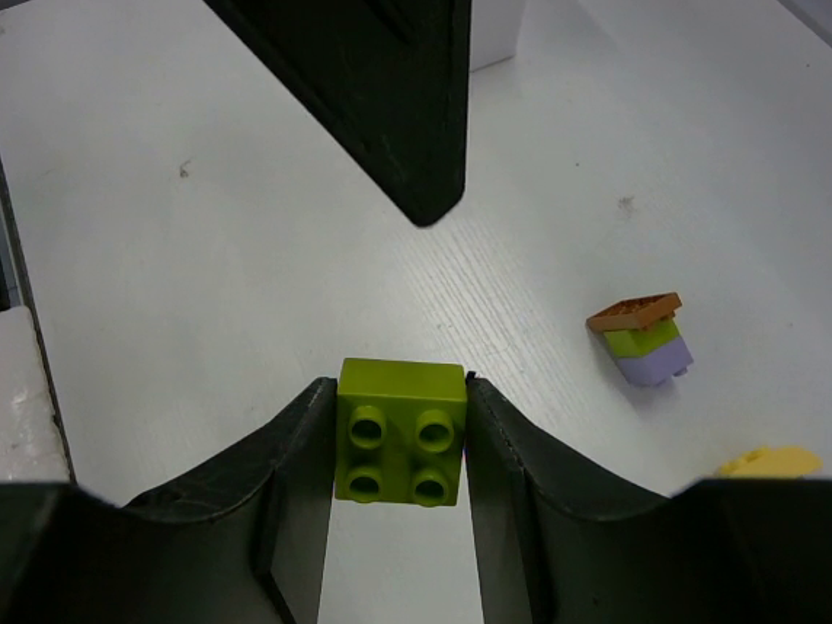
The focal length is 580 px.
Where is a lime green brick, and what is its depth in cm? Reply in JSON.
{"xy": [399, 409], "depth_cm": 13.3}
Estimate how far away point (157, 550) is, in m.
0.047
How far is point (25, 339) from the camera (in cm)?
41.2
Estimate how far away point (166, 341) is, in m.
0.408
